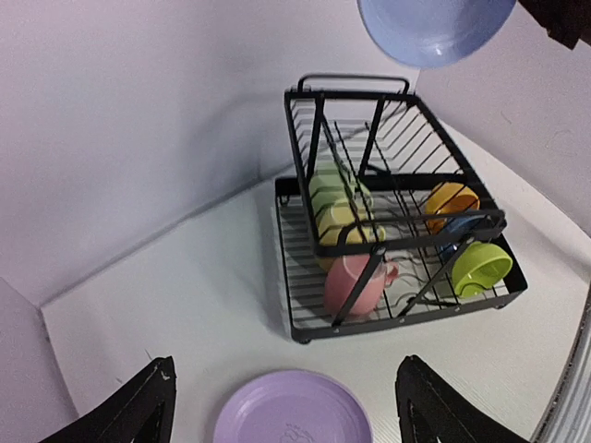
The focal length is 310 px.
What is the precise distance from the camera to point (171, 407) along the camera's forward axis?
8.7 cm

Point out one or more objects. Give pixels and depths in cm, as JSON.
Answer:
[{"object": "lilac plate", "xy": [294, 411], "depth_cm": 35.4}]

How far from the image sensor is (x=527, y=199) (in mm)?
660

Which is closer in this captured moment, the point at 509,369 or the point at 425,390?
the point at 425,390

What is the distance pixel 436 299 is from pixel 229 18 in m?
0.55

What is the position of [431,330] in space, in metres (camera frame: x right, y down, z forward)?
(0.234, 0.185, 0.449)

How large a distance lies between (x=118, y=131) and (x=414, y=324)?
0.52 meters

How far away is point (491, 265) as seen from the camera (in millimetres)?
447

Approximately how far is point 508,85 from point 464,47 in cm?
60.8

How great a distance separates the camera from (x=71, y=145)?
1.151 ft

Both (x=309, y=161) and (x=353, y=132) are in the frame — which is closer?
(x=309, y=161)

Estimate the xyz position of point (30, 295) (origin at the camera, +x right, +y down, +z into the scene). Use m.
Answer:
(-0.457, 0.141, 0.419)

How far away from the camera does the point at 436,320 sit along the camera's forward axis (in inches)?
18.11

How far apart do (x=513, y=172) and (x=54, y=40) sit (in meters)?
1.04

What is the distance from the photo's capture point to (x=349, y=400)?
35.7 centimetres

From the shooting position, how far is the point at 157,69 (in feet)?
1.23

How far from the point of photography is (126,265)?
508 millimetres
